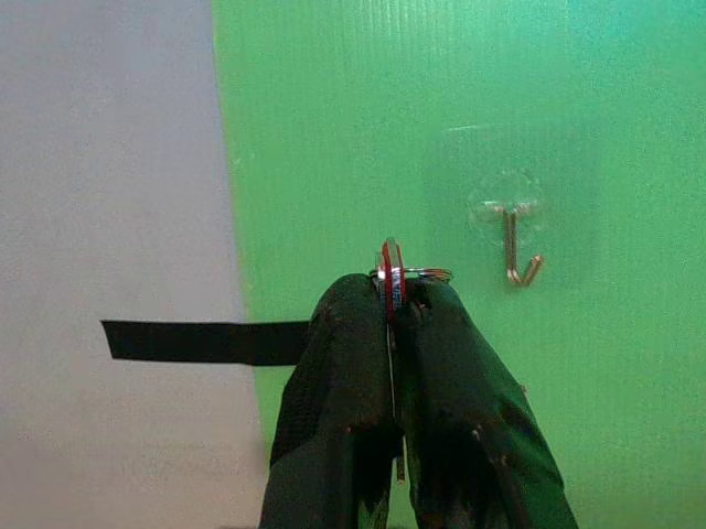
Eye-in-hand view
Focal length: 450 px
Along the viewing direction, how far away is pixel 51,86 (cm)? Close to 16.9 cm.
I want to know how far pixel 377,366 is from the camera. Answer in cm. It's roughly 6.6 cm from the lens.
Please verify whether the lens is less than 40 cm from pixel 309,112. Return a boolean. True
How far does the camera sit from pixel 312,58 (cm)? Approximately 15.2 cm.
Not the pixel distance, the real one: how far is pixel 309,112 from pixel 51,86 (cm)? ~10.1 cm
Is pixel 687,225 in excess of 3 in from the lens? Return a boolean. True
